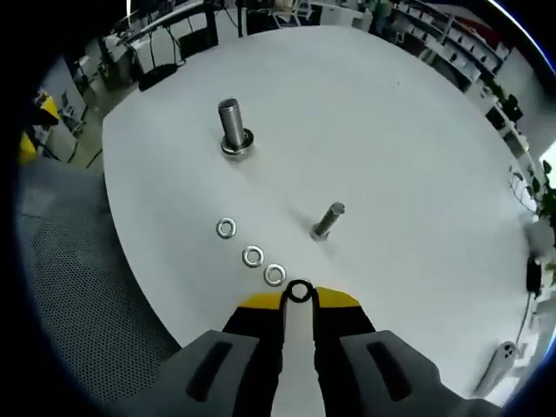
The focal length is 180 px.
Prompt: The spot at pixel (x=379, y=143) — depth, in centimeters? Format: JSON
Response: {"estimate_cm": 21.6}

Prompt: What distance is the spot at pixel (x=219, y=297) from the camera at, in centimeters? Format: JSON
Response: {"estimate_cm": 13.8}

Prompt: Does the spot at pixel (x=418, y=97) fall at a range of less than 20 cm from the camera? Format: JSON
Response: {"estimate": false}

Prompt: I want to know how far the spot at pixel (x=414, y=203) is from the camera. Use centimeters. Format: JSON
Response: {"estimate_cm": 18.7}

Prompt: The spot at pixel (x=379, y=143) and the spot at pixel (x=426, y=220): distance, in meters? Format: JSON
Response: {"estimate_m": 0.117}

